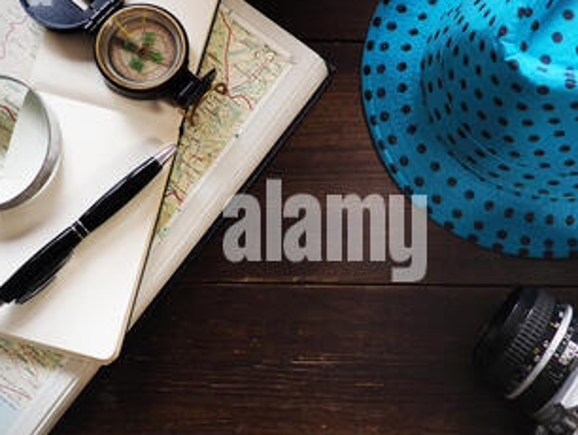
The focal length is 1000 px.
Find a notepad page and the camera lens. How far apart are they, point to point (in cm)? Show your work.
Notepad page: pixel (95, 260), depth ≈ 54.7 cm
Camera lens: pixel (531, 347), depth ≈ 54.4 cm
Offset across the image ≈ 24.2 cm
Depth offset = 54.7 - 54.4 = 0.3 cm
Straight-line distance = √(offset across the image² + depth offset²) = √(24.2² + 0.3²) = 24.2 cm
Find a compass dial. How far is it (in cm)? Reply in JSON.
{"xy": [140, 48], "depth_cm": 54.1}
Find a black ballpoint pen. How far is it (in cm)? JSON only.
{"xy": [76, 235], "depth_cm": 53.8}
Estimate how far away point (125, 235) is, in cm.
54.7
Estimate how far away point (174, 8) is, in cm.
54.8
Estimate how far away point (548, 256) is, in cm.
60.0
